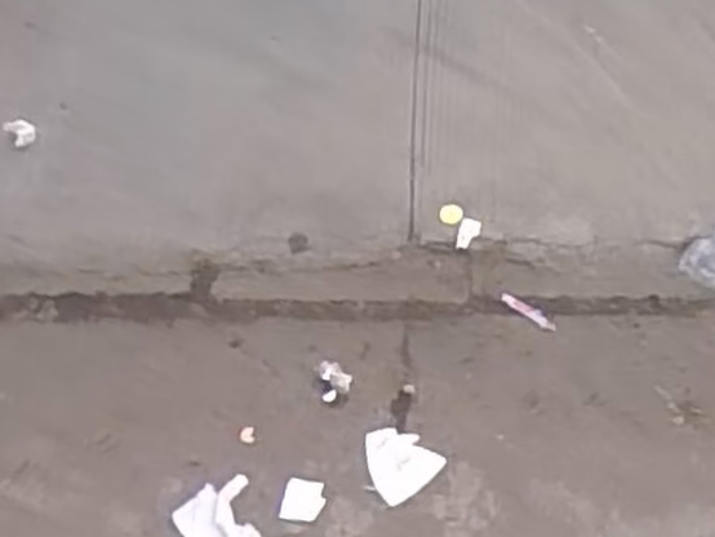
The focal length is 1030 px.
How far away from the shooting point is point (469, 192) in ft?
7.031

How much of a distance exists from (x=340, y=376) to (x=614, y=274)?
0.547m

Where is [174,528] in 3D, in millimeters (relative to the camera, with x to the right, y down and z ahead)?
(-267, 383, 1572)

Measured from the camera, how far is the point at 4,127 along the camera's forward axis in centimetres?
225.0

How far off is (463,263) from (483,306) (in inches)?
4.45

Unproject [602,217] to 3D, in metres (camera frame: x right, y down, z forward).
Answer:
(0.486, -0.101, 2.015)

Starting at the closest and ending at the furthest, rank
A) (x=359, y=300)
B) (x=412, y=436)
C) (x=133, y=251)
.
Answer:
(x=412, y=436)
(x=359, y=300)
(x=133, y=251)

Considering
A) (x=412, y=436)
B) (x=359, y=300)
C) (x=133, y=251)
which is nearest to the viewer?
(x=412, y=436)

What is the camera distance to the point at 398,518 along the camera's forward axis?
1.565 m

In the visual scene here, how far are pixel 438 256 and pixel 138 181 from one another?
69.2cm

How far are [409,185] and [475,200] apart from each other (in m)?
0.142

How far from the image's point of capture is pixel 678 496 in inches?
61.94

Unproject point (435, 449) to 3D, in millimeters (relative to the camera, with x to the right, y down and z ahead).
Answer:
(128, 296, 1695)

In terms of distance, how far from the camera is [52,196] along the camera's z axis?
226.1cm

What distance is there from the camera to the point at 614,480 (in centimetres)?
162.0

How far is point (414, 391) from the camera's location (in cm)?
179.5

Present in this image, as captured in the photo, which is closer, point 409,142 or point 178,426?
point 178,426

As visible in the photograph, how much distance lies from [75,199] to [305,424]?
817 millimetres

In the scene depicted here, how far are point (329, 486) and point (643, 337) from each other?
0.626 m

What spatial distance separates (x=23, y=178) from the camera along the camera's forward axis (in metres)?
2.257

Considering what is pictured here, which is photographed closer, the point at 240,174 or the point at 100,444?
the point at 100,444

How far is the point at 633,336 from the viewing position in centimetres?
182.9

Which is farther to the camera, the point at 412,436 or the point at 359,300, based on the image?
the point at 359,300
